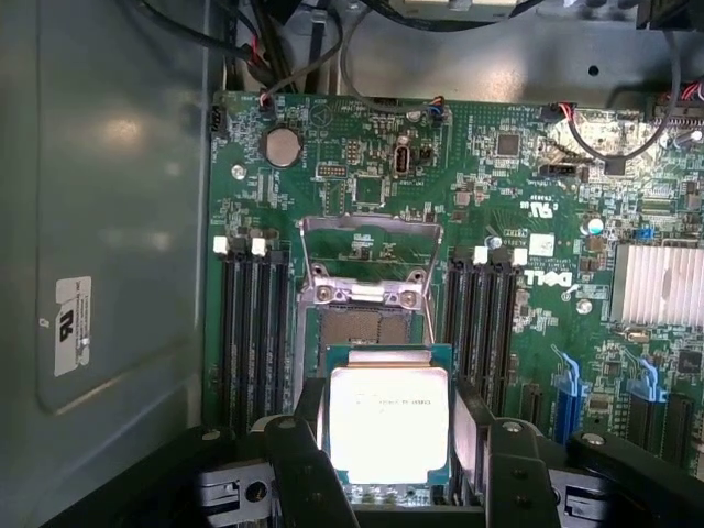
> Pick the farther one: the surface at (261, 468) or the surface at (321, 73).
surface at (321, 73)
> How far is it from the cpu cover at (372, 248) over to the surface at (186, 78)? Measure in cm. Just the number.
12.6
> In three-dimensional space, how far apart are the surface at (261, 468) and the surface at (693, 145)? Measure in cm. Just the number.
26.5
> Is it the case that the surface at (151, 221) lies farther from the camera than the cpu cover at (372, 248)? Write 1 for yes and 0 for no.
0
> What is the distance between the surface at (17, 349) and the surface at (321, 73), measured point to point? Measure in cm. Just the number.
20.3
